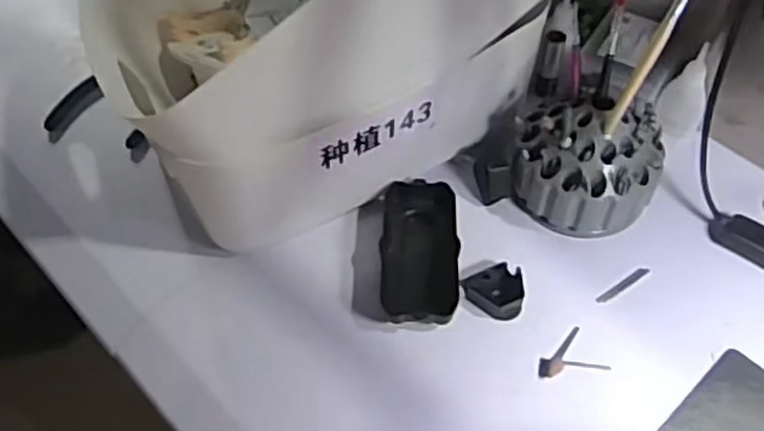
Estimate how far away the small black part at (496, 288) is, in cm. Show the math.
Edge pixels: (460, 285), (523, 285)
Physical size ~ 4.3 cm
Size in the image = 523 - 460 = 63 px
Focal length ~ 740 px
Depth = focal length * physical size / size in the image = 740 * 4.3 / 63 = 50.5 cm
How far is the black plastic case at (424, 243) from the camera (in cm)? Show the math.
Edge pixels: (422, 179), (419, 322)
Physical size ~ 10.0 cm
Size in the image = sqrt((422 - 419)**2 + (322 - 179)**2) = 143 px
Depth = focal length * physical size / size in the image = 740 * 10.0 / 143 = 51.7 cm
